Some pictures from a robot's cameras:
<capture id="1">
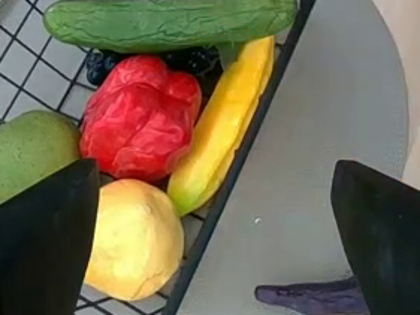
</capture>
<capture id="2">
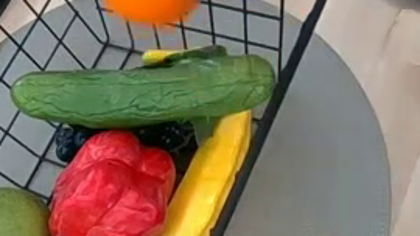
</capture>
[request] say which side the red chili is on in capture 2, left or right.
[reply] left
